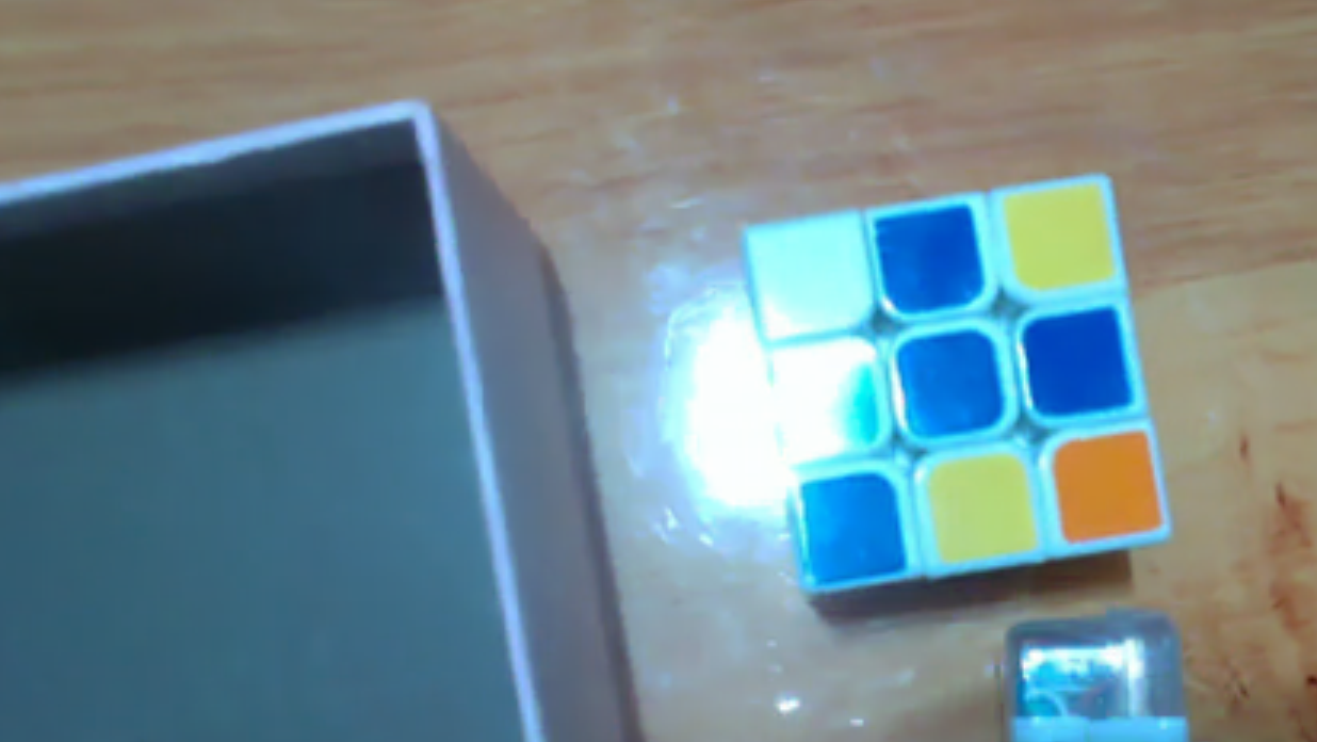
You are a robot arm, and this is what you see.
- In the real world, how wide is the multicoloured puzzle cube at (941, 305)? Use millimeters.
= 53
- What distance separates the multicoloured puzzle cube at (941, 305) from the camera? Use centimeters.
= 21
